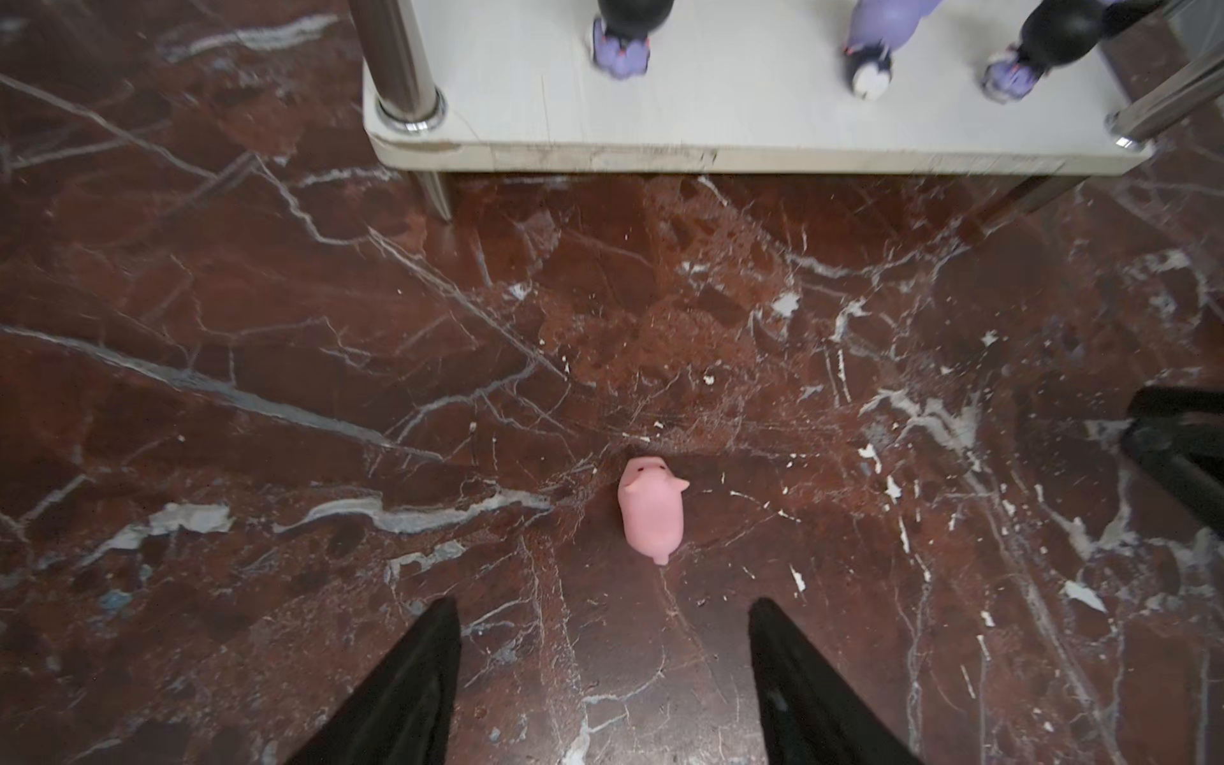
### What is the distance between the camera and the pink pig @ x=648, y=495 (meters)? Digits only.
0.206

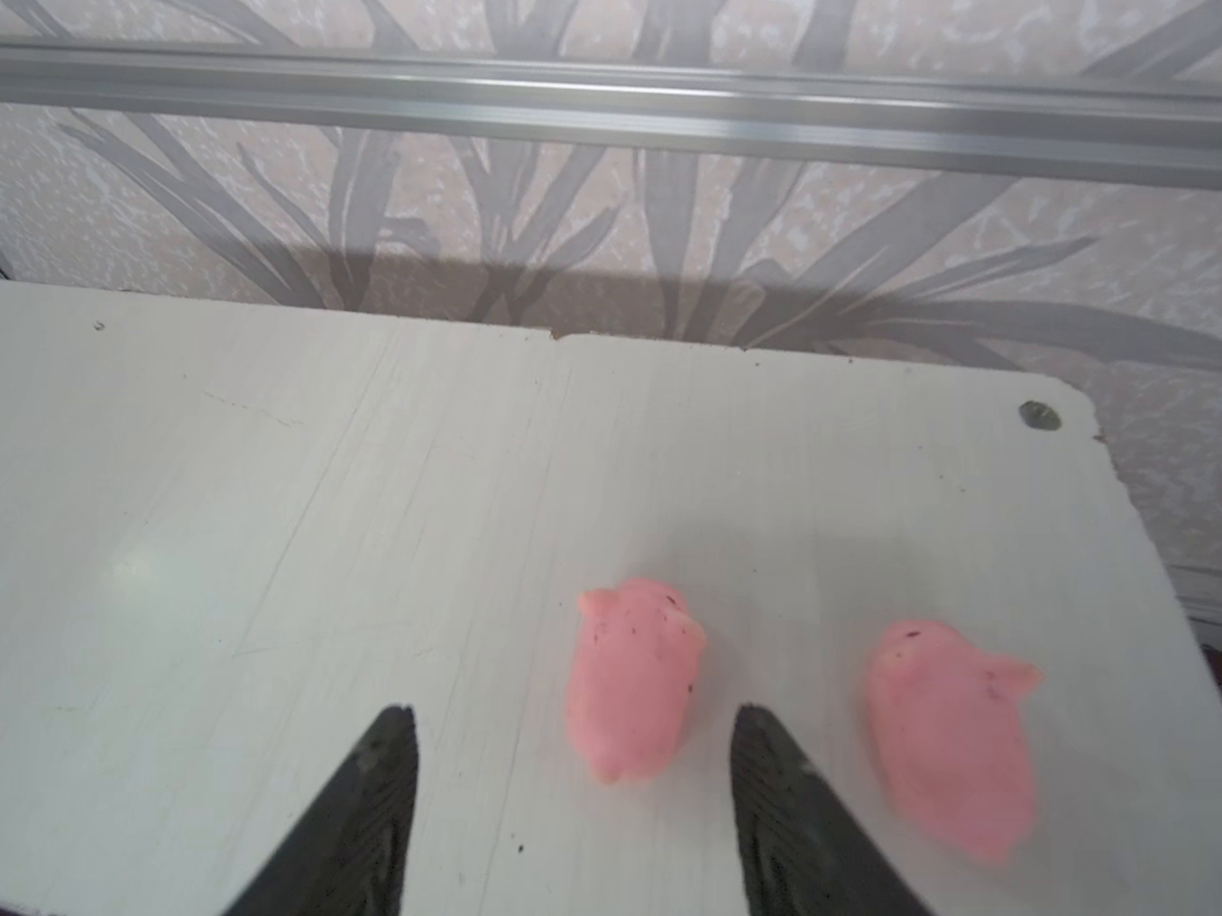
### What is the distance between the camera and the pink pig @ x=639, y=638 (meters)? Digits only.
0.151

